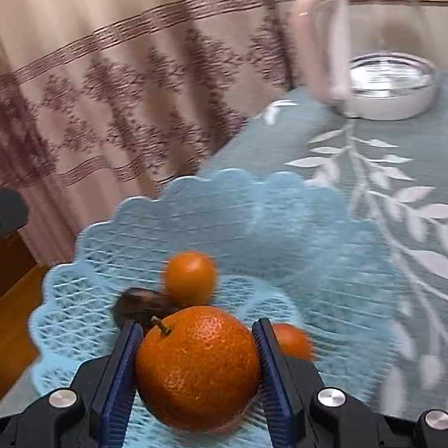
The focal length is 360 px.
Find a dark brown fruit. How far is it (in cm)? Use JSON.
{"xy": [136, 304], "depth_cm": 21.5}
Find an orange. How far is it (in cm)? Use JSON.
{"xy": [198, 362], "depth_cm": 9.3}
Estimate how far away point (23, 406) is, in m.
0.23
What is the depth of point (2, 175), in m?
1.34
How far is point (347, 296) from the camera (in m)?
0.20
